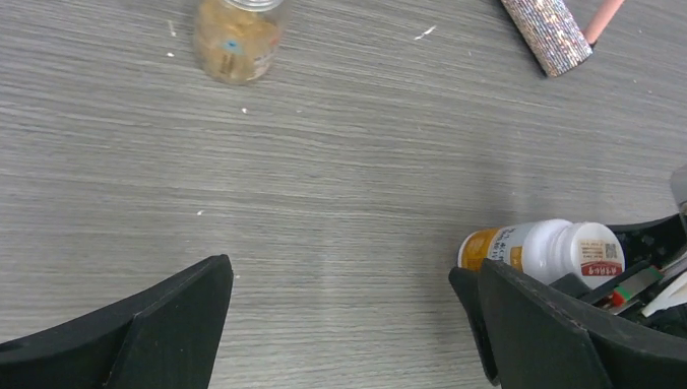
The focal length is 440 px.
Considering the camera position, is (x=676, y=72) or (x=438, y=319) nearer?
(x=438, y=319)

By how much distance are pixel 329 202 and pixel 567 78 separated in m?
0.26

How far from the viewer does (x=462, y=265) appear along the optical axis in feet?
1.04

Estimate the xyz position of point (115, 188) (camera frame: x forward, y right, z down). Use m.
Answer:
(0.260, -0.132, -0.003)

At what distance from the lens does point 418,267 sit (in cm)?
31.4

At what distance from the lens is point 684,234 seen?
0.762ft

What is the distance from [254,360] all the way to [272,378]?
0.02 metres

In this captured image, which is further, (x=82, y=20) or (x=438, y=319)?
(x=438, y=319)

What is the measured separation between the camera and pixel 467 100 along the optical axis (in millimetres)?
353

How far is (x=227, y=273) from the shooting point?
0.484 feet

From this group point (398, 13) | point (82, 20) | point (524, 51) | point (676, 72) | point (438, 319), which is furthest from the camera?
point (676, 72)

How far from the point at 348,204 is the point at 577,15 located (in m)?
0.30

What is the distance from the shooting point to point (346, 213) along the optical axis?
30.3 cm

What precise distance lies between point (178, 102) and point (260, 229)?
3.71 inches

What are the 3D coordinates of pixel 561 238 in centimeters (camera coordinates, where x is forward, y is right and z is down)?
(23.9, 12.2, 2.4)

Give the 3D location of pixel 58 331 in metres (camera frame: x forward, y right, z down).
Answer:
(0.085, -0.055, 0.026)

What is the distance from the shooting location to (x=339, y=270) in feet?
0.97

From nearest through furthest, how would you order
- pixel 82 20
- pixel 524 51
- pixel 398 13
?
pixel 82 20 → pixel 398 13 → pixel 524 51

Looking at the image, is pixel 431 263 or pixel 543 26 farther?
pixel 543 26

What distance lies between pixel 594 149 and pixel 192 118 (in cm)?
34.1

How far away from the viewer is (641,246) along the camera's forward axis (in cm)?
25.3

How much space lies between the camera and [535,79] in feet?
1.25

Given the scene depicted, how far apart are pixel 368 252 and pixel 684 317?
181mm
